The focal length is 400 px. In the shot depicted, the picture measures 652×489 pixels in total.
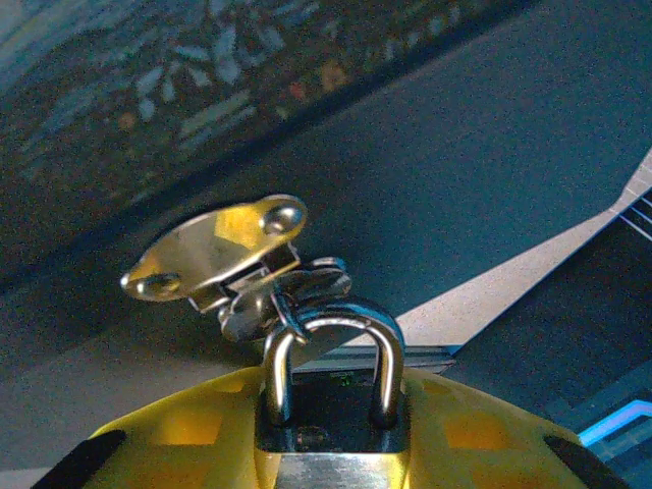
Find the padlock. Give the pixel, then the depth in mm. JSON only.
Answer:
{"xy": [331, 430], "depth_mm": 66}

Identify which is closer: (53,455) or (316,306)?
(316,306)

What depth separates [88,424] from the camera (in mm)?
83

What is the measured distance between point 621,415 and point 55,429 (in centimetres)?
71.7

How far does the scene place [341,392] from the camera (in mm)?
73

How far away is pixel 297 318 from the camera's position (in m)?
0.062

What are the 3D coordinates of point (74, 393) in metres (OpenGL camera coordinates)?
(-0.046, -0.027, -0.071)

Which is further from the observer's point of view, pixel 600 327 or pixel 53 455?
pixel 600 327

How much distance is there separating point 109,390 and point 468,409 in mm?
67

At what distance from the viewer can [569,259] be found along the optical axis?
644 millimetres

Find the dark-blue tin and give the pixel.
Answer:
(429, 173)

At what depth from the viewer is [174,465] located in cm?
5.7

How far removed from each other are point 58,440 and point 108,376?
29 millimetres

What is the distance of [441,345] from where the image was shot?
0.669m

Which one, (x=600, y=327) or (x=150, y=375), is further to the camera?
(x=600, y=327)

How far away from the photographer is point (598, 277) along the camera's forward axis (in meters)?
0.614

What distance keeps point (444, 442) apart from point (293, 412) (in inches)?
0.99

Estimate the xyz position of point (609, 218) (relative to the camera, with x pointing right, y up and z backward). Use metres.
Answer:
(0.419, 0.038, -0.579)

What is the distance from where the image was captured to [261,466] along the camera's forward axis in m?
0.064
